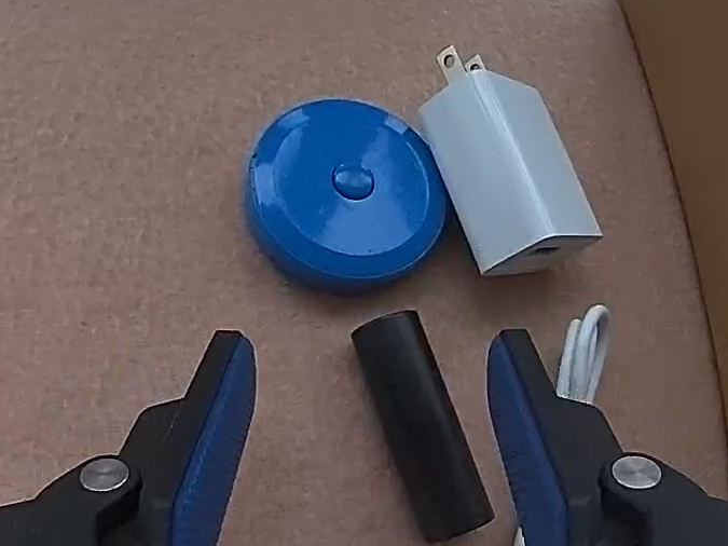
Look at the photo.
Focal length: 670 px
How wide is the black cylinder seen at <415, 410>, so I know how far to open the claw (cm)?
Somewhere near 1.6cm.
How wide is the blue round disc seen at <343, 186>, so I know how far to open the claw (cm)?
Somewhere near 4.8cm.
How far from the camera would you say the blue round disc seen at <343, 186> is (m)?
Somewhere near 0.155m.
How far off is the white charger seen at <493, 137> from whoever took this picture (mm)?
153mm, roughly.
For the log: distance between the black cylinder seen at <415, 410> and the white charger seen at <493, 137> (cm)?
Straight line: 6.4cm.
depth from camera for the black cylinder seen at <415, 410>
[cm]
That's 13.4cm.
